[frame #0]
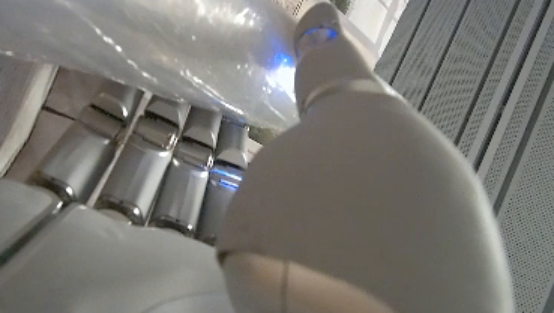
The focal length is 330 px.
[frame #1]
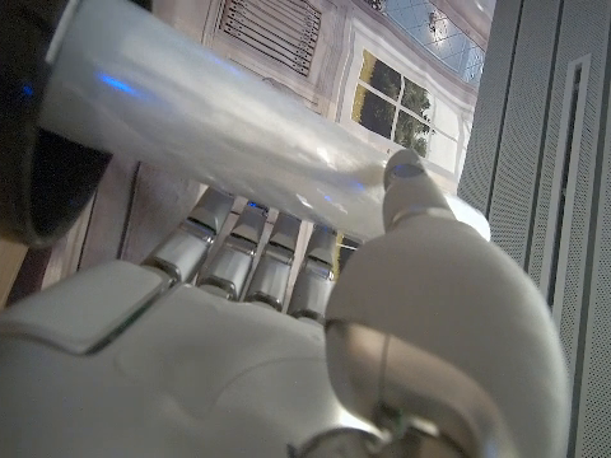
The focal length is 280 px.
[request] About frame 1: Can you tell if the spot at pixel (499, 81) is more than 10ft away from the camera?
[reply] no
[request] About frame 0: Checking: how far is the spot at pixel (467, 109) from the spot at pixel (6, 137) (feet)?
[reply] approx 5.1ft
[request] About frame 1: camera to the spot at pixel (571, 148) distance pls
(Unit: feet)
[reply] It's about 4.1ft away.
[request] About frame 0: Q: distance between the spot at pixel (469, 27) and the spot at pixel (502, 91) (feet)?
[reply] About 1.2ft apart.
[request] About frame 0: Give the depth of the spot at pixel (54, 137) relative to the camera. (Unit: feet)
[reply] Close to 1.6ft.
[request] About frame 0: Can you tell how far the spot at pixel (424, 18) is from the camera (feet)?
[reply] 6.1ft.
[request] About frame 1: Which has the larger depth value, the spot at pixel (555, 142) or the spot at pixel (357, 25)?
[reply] The spot at pixel (555, 142), it's more distant.
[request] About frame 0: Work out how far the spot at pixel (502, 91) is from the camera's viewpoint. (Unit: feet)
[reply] I'd estimate 4.7ft.
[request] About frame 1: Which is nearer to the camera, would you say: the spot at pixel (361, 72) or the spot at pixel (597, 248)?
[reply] Pretty sure it's the spot at pixel (361, 72).
